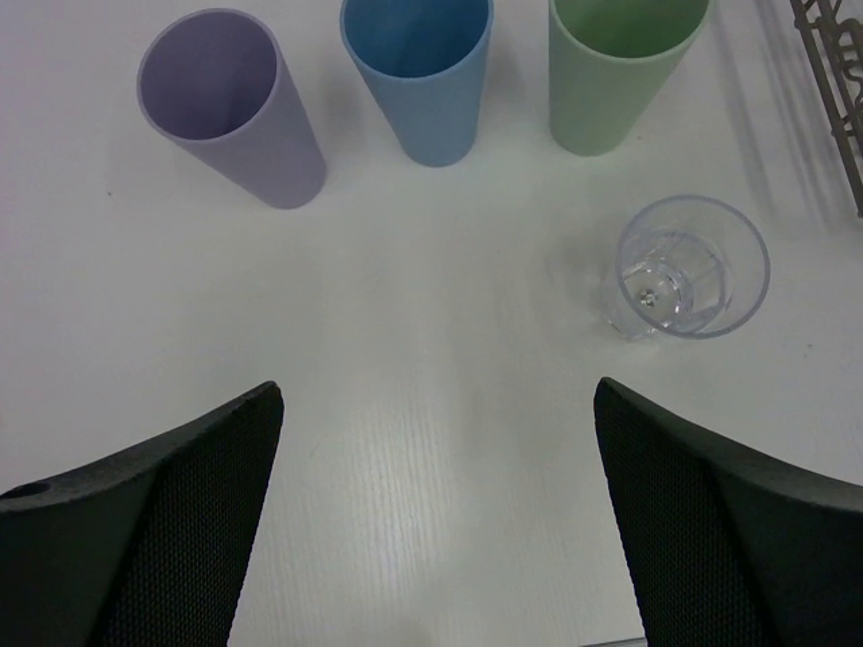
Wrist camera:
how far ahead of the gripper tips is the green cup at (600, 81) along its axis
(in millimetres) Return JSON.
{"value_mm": 218}

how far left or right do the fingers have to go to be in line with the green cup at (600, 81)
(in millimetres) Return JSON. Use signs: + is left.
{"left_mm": -94}

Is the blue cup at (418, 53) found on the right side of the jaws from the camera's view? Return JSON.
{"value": false}

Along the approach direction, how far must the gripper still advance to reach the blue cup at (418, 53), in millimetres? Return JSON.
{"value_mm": 302}

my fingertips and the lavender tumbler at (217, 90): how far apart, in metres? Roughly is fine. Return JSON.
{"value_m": 0.31}

